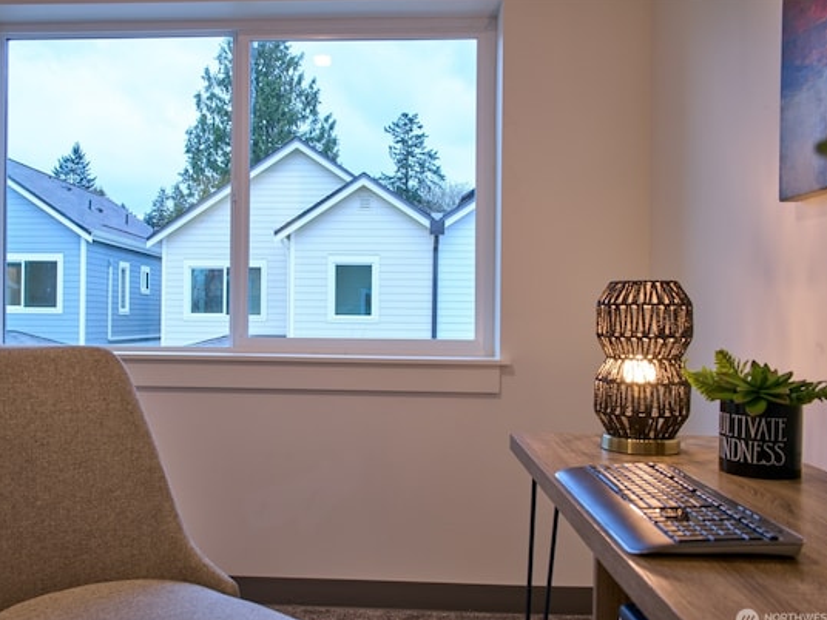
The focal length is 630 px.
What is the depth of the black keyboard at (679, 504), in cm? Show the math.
Edge pixels: (555, 473), (802, 544)
Physical span ≈ 32.8 cm
Span in pixels = sqrt((802 - 555)^2 + (544 - 473)^2) = 257 px
Distance from the camera = focal length * physical span / span in pixels = 630 * 32.8 / 257 = 80.4 cm
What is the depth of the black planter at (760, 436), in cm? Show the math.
Edge pixels: (718, 440), (802, 440)
Physical span ≈ 13.9 cm
Span in pixels = 802 - 718 = 84 px
Distance from the camera = focal length * physical span / span in pixels = 630 * 13.9 / 84 = 104.2 cm
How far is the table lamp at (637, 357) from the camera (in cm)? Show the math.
Edge pixels: (648, 280), (642, 455)
Physical span ≈ 36.5 cm
Span in pixels = sqrt((648 - 642)^2 + (455 - 280)^2) = 175 px
Distance from the camera = focal length * physical span / span in pixels = 630 * 36.5 / 175 = 131.4 cm
